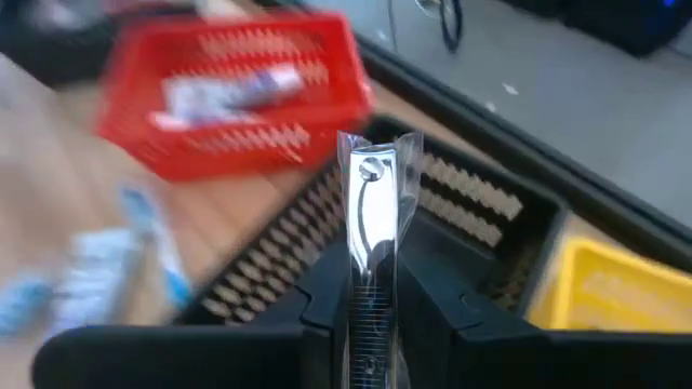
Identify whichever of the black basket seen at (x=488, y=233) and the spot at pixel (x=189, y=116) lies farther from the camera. The spot at pixel (x=189, y=116)
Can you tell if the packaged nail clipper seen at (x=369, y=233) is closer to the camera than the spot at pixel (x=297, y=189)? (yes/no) Yes
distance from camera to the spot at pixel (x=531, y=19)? Approximately 186.6 centimetres
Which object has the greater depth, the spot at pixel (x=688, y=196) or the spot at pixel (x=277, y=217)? The spot at pixel (x=688, y=196)
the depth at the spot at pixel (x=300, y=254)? Approximately 18.0 centimetres
